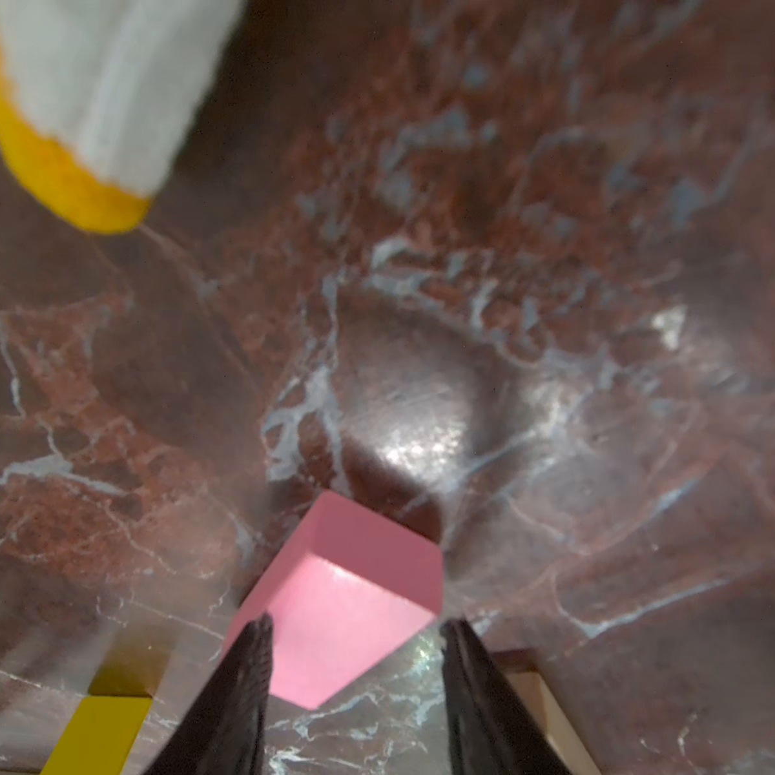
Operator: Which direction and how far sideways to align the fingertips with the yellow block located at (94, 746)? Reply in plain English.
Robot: The sideways correction needed to align the end effector with the yellow block located at (94, 746) is 9.9 centimetres left.
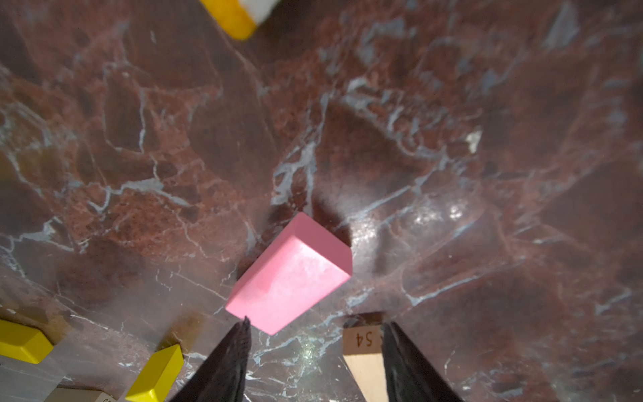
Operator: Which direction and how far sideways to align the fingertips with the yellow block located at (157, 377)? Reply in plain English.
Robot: The sideways correction needed to align the end effector with the yellow block located at (157, 377) is 10.7 centimetres left.
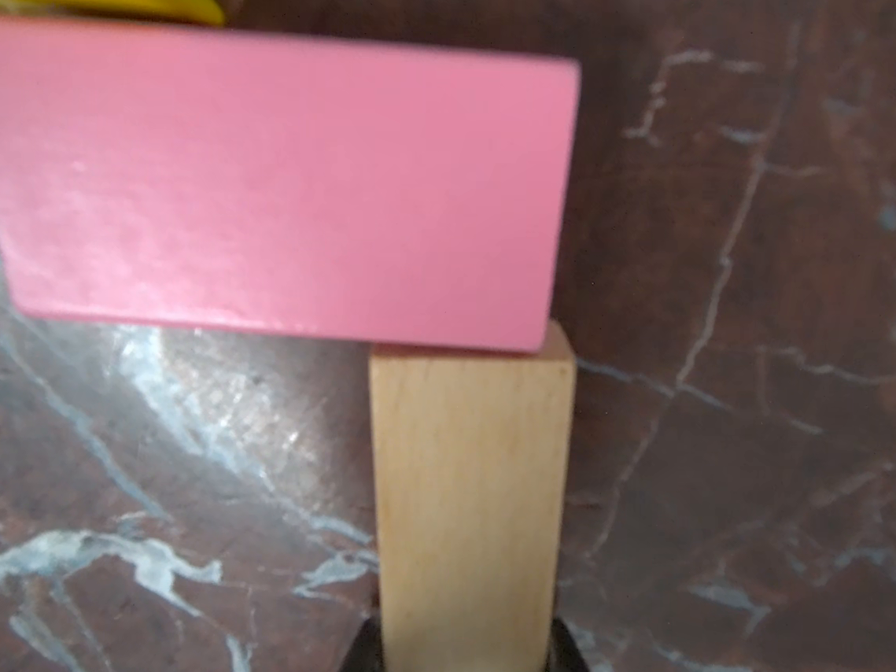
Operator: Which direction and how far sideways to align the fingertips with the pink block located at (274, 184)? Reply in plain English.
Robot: The sideways correction needed to align the end effector with the pink block located at (274, 184) is 2.0 centimetres left.
